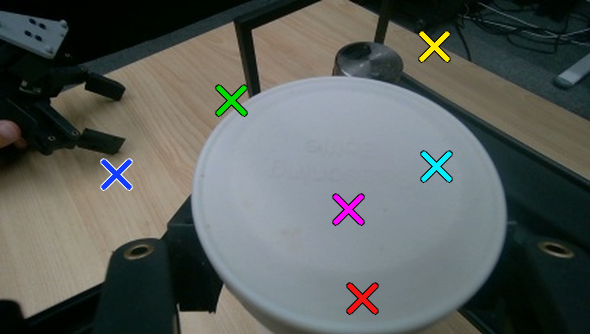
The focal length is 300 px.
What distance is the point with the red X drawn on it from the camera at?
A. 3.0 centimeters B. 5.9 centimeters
B

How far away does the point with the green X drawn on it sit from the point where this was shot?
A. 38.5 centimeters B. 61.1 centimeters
A

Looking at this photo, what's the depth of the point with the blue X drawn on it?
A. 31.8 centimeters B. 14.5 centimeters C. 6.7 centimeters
A

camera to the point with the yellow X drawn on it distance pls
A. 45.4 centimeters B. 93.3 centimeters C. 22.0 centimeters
A

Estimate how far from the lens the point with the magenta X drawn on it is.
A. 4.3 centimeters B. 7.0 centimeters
B

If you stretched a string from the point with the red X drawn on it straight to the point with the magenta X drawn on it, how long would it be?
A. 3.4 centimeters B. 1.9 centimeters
B

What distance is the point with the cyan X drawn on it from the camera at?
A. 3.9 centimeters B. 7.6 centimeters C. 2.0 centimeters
B

